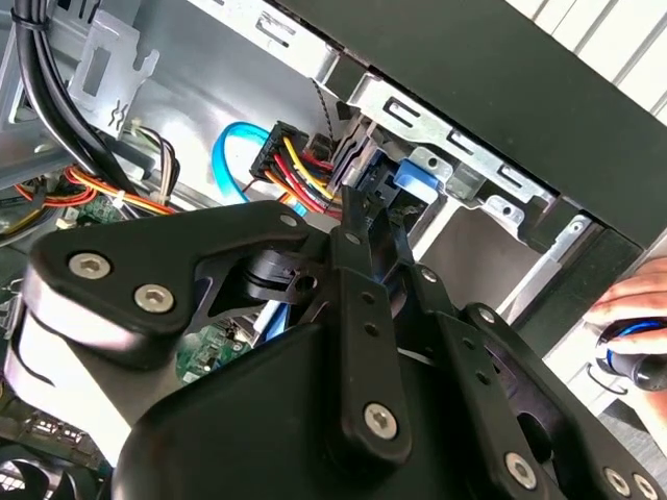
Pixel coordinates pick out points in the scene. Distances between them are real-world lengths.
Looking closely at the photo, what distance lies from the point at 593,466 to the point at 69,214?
1.081 ft

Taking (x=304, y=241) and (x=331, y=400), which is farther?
(x=304, y=241)

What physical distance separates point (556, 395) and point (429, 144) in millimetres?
92

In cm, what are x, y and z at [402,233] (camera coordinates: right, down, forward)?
(2.5, -0.5, 14.8)

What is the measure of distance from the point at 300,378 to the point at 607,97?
13.1 centimetres

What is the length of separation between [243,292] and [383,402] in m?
0.053

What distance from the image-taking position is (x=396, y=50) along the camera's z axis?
12.4 centimetres

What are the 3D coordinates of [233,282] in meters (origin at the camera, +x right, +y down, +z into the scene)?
(-0.025, 0.009, 0.107)

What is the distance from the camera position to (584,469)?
79mm

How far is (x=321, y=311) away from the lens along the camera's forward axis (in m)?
0.095

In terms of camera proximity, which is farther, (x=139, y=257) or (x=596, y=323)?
(x=596, y=323)

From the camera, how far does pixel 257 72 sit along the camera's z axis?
0.932ft

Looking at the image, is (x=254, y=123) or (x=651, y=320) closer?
(x=254, y=123)

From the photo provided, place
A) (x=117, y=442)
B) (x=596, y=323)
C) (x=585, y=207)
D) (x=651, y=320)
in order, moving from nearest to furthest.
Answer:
(x=117, y=442) → (x=585, y=207) → (x=651, y=320) → (x=596, y=323)

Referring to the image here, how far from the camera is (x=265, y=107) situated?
11.55 inches

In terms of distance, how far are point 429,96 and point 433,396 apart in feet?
0.297

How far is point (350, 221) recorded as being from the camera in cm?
13.0

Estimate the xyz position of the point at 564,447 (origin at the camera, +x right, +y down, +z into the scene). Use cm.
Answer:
(4.9, 4.2, 8.6)

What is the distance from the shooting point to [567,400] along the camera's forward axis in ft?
0.313

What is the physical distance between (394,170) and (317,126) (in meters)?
0.154

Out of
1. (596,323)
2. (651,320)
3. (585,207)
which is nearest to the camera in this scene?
(585,207)

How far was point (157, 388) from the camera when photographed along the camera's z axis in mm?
67

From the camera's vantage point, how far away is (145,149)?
0.296 metres
